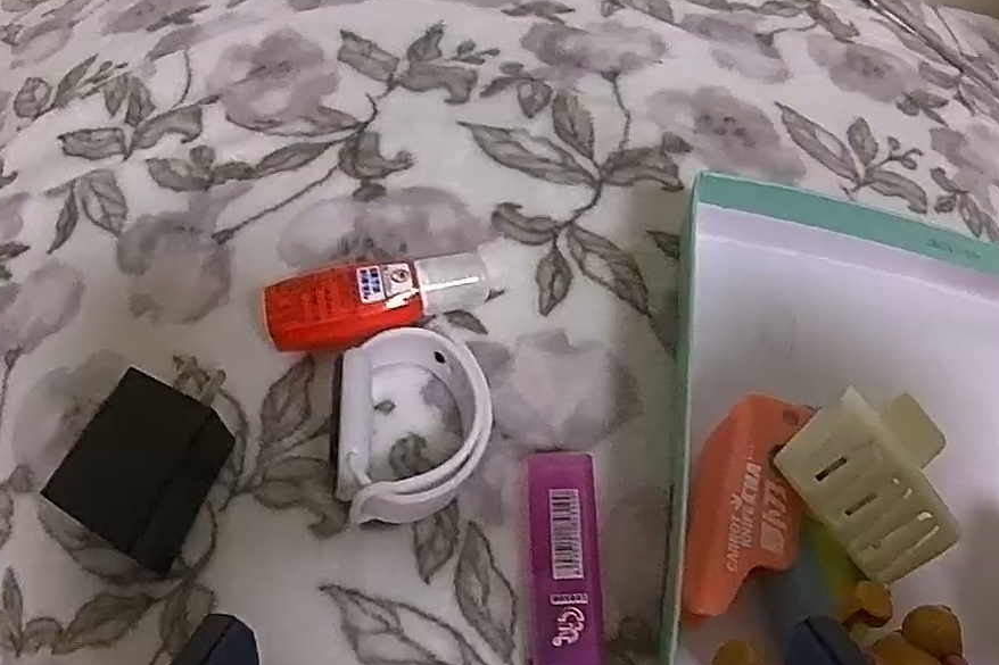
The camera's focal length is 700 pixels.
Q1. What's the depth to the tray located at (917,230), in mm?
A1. Along the camera's viewing axis, the tray located at (917,230) is 230 mm out.

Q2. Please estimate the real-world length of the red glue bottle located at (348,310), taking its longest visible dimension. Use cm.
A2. The physical length of the red glue bottle located at (348,310) comes to roughly 7.5 cm.

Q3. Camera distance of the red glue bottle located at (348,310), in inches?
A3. The camera sees the red glue bottle located at (348,310) at a depth of 8.5 in.

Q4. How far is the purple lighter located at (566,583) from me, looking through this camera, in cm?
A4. From the lens, the purple lighter located at (566,583) is about 18.9 cm away.

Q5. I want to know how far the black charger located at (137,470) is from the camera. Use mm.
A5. From the lens, the black charger located at (137,470) is about 182 mm away.

